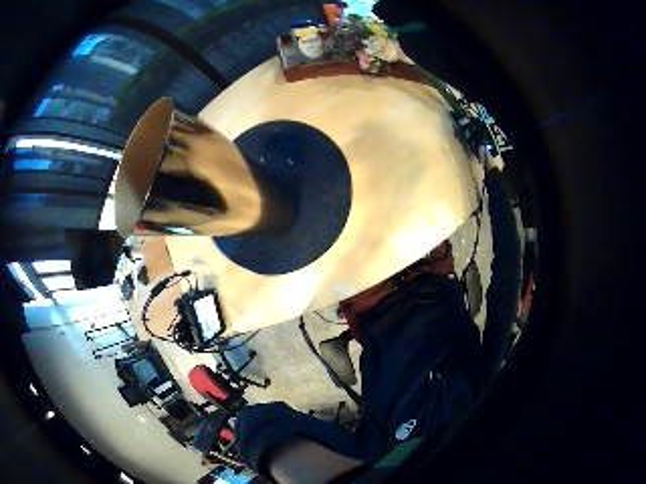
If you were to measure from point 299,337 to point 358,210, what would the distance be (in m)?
1.389

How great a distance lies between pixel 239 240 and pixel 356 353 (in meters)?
1.445

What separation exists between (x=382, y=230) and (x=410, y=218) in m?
0.059

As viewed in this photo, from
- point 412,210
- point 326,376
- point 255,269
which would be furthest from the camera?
point 326,376

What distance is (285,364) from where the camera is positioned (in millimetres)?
1415

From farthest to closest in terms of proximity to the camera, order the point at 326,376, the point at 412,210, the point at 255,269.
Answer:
the point at 326,376 > the point at 255,269 > the point at 412,210

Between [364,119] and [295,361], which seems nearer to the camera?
[364,119]

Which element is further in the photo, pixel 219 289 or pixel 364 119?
pixel 219 289

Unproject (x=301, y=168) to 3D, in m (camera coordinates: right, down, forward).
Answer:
(0.049, -0.155, 0.288)

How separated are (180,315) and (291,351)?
1403 millimetres

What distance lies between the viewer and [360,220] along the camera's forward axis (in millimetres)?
262

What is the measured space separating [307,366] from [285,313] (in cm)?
145.1

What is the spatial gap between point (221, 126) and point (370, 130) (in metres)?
0.395

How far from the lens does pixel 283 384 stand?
1.469 m

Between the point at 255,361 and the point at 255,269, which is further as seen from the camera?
the point at 255,361

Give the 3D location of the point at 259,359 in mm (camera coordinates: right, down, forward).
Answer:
(-201, 1311, 1554)

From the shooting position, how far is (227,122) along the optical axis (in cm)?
35.9

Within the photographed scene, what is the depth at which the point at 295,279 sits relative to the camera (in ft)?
1.077

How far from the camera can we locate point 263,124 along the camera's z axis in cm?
30.7

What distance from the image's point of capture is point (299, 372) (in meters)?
1.359

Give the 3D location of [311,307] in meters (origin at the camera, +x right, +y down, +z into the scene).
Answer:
(0.075, 0.131, 0.320)

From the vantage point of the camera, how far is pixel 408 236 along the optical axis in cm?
22.7

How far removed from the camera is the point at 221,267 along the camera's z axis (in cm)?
41.4
